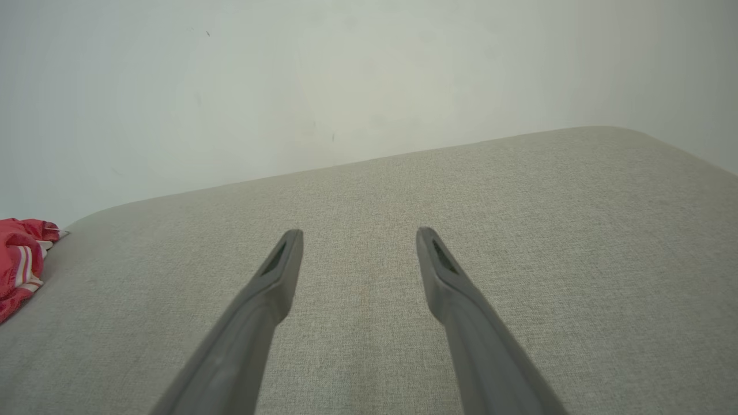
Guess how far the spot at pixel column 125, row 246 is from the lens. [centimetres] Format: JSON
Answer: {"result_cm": 36.9}
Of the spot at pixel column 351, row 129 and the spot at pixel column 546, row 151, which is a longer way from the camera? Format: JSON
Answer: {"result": "spot at pixel column 351, row 129"}
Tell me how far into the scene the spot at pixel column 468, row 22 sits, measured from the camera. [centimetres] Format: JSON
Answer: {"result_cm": 50.9}
